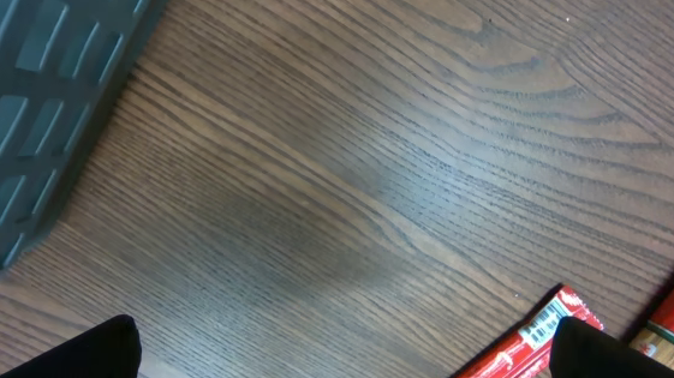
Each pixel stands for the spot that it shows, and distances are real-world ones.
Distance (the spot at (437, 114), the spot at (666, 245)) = 168 millimetres
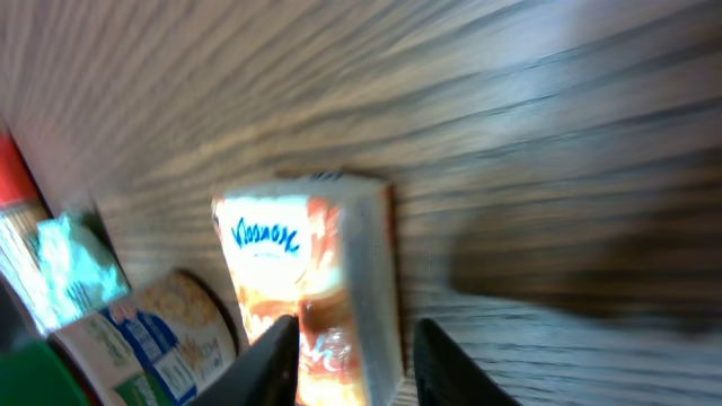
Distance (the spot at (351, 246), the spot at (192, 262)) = 126 millimetres
